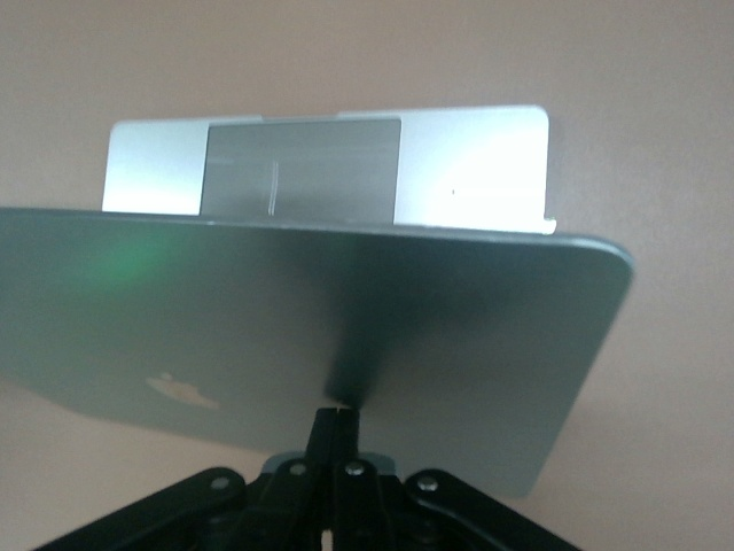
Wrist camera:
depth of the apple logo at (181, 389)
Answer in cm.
19.4 centimeters
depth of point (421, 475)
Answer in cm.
11.3 centimeters
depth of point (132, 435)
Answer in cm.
30.5 centimeters
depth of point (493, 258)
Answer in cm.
9.1 centimeters
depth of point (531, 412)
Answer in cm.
14.3 centimeters
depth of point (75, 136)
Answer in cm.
34.5 centimeters
